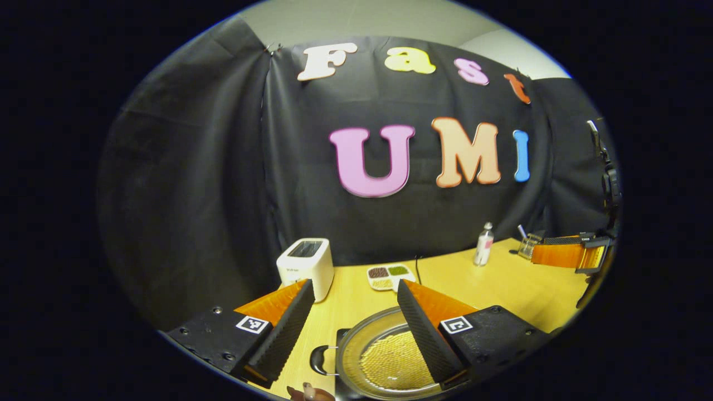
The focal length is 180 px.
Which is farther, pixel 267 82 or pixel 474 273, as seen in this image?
pixel 267 82

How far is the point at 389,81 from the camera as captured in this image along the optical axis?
0.557 metres

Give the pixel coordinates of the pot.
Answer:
(390, 362)

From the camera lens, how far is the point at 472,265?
0.542 m

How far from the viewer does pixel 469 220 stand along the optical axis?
2.148ft

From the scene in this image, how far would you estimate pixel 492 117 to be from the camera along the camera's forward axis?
52.2 cm

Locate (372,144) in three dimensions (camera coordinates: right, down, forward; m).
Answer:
(0.058, -0.258, 0.636)

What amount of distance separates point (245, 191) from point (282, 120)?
377 millimetres

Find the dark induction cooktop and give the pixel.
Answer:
[340,337]

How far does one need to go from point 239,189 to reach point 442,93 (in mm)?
883

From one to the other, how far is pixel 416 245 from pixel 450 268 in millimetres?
194

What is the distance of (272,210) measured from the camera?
0.687 m

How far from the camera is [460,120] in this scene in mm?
557

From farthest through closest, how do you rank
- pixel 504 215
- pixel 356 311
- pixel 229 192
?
1. pixel 504 215
2. pixel 229 192
3. pixel 356 311

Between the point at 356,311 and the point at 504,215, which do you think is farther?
the point at 504,215

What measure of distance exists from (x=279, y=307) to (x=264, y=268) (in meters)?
0.619

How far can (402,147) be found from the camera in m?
0.619

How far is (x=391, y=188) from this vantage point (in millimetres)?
664

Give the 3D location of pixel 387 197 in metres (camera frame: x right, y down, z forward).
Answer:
(0.118, -0.030, 0.685)
